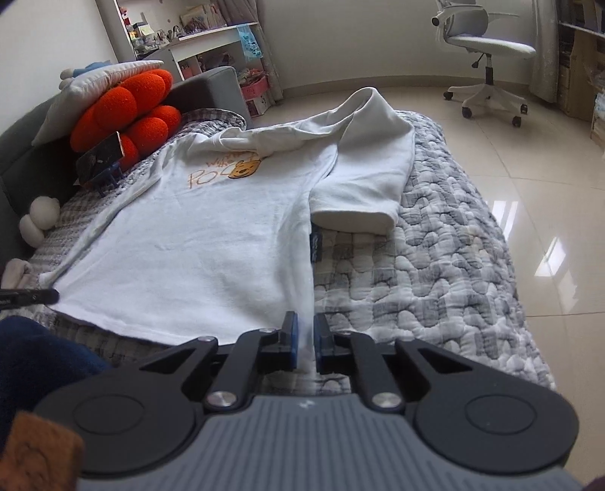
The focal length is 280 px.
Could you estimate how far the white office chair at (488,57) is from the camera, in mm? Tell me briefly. Depth: 1030 mm.
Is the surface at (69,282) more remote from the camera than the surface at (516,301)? Yes.
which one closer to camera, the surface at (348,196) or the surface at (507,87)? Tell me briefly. That's the surface at (348,196).
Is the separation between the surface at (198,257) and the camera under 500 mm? Yes.
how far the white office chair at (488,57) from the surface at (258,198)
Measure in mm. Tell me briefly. That's roughly 1657 mm.
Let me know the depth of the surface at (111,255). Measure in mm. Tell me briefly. Roughly 319 mm.
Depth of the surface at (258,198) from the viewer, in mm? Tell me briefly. 314 mm.
